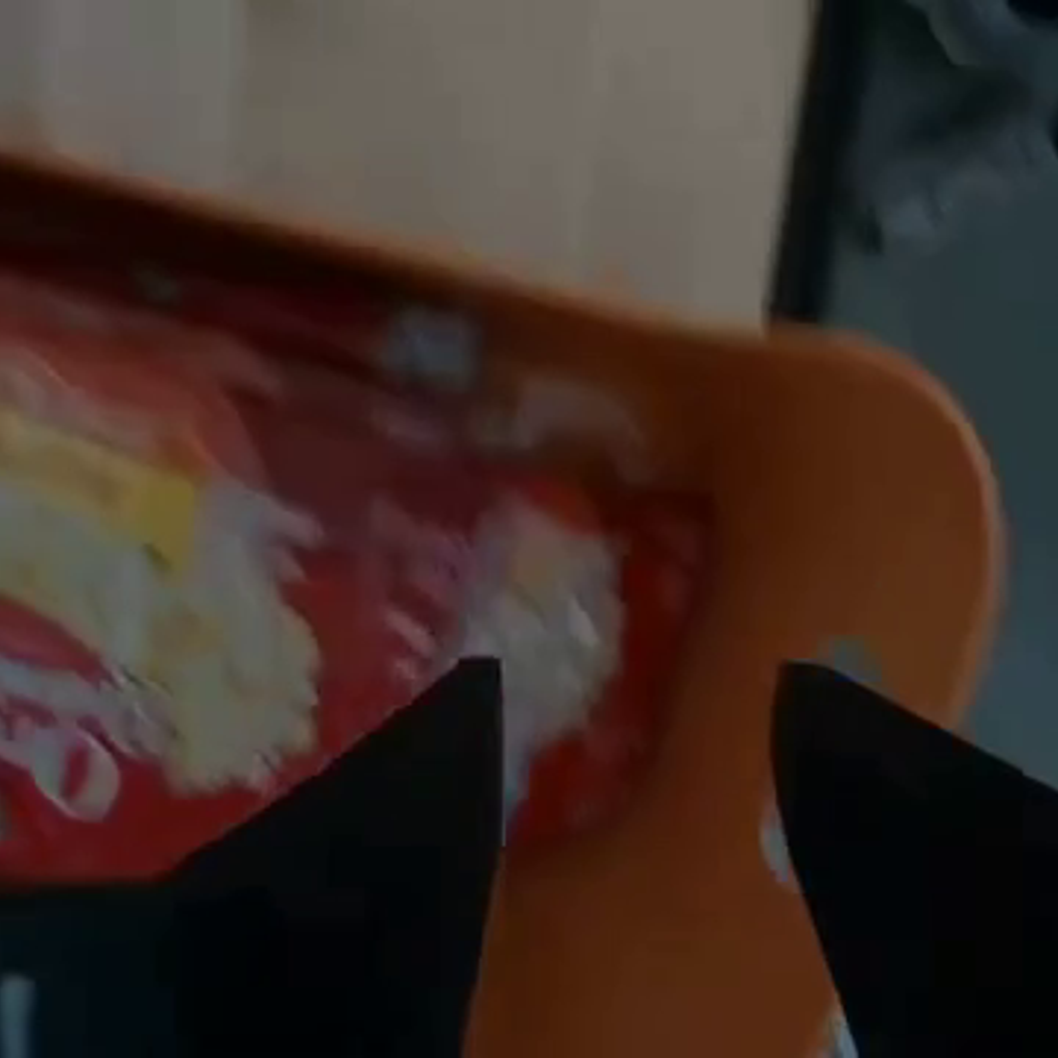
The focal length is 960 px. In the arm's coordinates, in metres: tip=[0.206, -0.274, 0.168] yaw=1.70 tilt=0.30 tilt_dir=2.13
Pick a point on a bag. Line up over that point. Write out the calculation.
Bag: at (54, 589)
Going straight down, the gripper lands at: (468, 514)
Error right in the image ≈ -0.080 m
Error up in the image ≈ -0.002 m
Image right, in the arm's axes = (cos(yaw), sin(yaw)) = (cos(1.70), sin(1.70)) = (-0.129, 0.992)
Image up, in the arm's axes = (-sin(yaw), cos(yaw)) = (-0.992, -0.129)
Move = error right * image right + error up * image up = -0.080 * (-0.129, 0.992) + (-0.002) * (-0.992, -0.129) = (0.012, -0.079) m
New position = tip + move = (0.206, -0.274) + (0.012, -0.079) = (0.218, -0.353) m
Length of the move = sqrt(0.012^2 + (-0.079)^2) = 0.080 m
Lined up already (within 0.02 m)? 0.080 >= 0.02, so no
